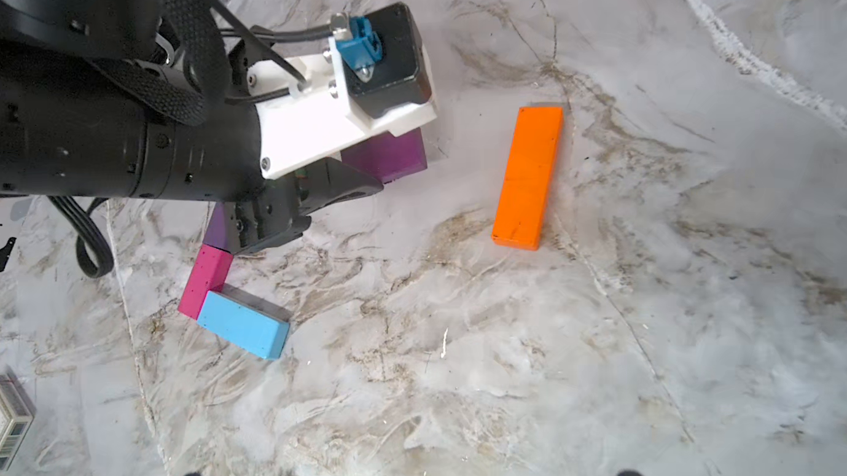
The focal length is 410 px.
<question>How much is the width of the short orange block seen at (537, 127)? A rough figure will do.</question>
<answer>3 centimetres</answer>
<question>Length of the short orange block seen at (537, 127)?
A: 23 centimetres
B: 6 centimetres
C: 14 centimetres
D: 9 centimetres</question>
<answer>D</answer>
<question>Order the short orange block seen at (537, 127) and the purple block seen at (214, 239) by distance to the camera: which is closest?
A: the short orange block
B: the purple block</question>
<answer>A</answer>
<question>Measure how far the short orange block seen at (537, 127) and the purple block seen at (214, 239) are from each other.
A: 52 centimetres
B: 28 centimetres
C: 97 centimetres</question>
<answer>B</answer>
